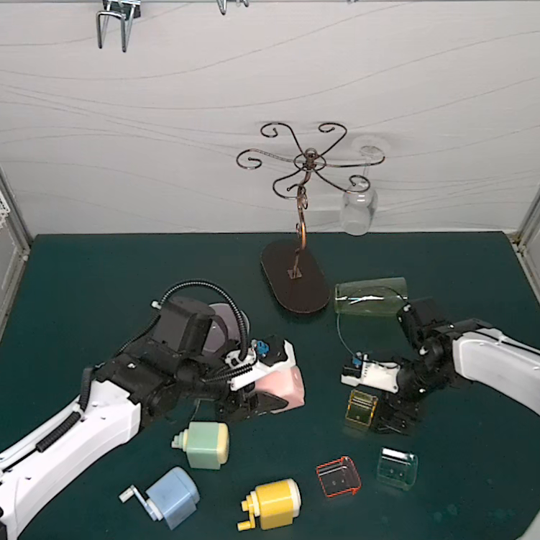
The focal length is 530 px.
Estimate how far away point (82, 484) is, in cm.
51.2
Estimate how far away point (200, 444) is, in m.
0.838
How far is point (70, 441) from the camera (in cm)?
50.4
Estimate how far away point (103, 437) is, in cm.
53.1
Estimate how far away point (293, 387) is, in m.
0.743
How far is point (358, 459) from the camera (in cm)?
87.0
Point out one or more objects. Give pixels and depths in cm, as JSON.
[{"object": "yellow pencil sharpener", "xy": [271, 504], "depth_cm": 77.4}, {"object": "red clear tray", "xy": [339, 477], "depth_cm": 87.9}, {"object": "blue pencil sharpener", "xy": [175, 497], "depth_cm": 78.4}, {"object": "green pencil sharpener", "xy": [206, 444], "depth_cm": 84.0}, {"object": "clear hanging wine glass", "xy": [359, 204], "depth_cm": 100.6}, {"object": "copper wine glass stand", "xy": [295, 270], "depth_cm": 114.2}]
